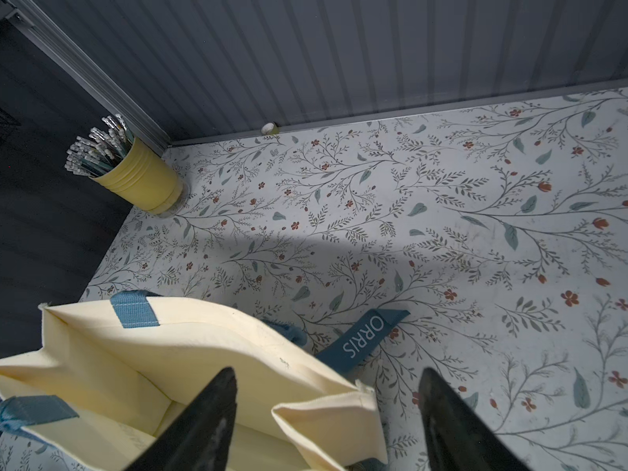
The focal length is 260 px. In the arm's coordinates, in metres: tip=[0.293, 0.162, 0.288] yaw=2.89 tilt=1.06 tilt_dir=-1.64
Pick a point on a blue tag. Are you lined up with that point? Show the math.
Blue tag: pixel (362, 340)
Where the gripper would land if it went straight down: (360, 390)
Offset right in the picture ≈ -0.043 m
Offset up in the picture ≈ 0.068 m
Picture right, in the arm's axes = (cos(yaw), sin(yaw)) = (cos(2.89), sin(2.89)) = (-0.969, 0.249)
Picture up, in the arm's axes = (-sin(yaw), cos(yaw)) = (-0.249, -0.969)
Move = offset right × picture right + offset up × picture up = -0.043 × (-0.969, 0.249) + 0.068 × (-0.249, -0.969) = (0.025, -0.077) m
New position = tip + move = (0.293, 0.162) + (0.025, -0.077) = (0.318, 0.085) m
Length of the move = √(0.025² + (-0.077)²) = 0.081 m
Lined up (within 0.02 m)? 0.081 ≥ 0.02, so no
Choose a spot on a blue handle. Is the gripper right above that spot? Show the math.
Blue handle: pixel (133, 310)
Where the gripper would land if it went straight down: (360, 390)
Offset right in the picture ≈ -0.178 m
Offset up in the picture ≈ 0.053 m
Picture right, in the arm's axes = (cos(yaw), sin(yaw)) = (cos(2.89), sin(2.89)) = (-0.969, 0.249)
Picture up, in the arm's axes = (-sin(yaw), cos(yaw)) = (-0.249, -0.969)
Move = offset right × picture right + offset up × picture up = -0.178 × (-0.969, 0.249) + 0.053 × (-0.249, -0.969) = (0.159, -0.096) m
New position = tip + move = (0.293, 0.162) + (0.159, -0.096) = (0.452, 0.066) m
Length of the move = √(0.159² + (-0.096)²) = 0.186 m
Lined up (within 0.02 m)? 0.186 ≥ 0.02, so no
